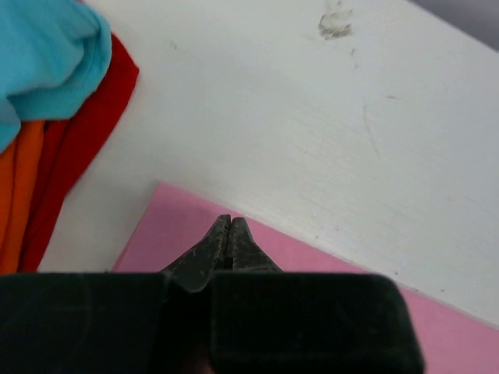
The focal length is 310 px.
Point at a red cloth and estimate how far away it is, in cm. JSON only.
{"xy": [86, 140], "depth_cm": 19.2}
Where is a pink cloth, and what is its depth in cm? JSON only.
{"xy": [155, 238], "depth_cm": 19.8}
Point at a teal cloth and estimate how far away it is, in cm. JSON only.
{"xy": [47, 54], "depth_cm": 13.3}
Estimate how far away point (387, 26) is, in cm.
23.6
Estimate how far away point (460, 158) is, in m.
0.231
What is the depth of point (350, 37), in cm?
23.1
